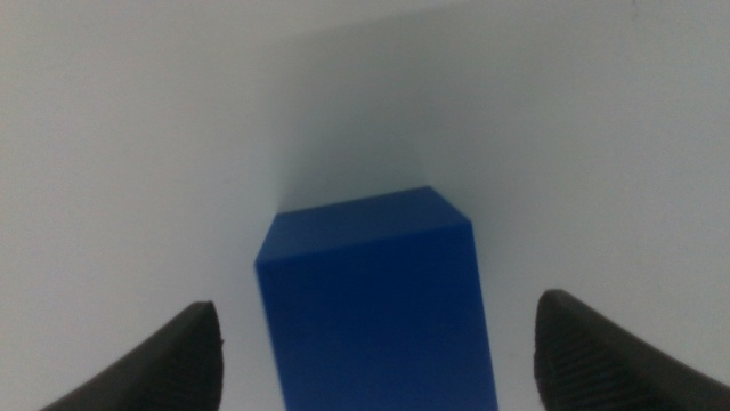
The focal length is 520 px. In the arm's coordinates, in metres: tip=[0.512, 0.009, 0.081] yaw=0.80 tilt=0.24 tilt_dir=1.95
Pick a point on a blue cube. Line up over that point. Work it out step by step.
Blue cube: at (376, 298)
Where the gripper would land: (371, 309)
Error right in the image ≈ 0.001 m
Error up in the image ≈ 0.003 m
Image right, in the arm's axes = (cos(yaw), sin(yaw)) = (cos(0.80), sin(0.80)) = (0.697, 0.717)
Image up, in the arm's axes = (-sin(yaw), cos(yaw)) = (-0.717, 0.697)
Move = error right × image right + error up × image up = 0.001 × (0.697, 0.717) + 0.003 × (-0.717, 0.697) = (-0.001, 0.003) m
Target = tip + move = (0.512, 0.009) + (-0.001, 0.003) = (0.511, 0.012) m
Length of the move = √((-0.001)² + 0.003²) = 0.003 m
Already lined up (within 0.02 m)? 0.003 < 0.02, so yes
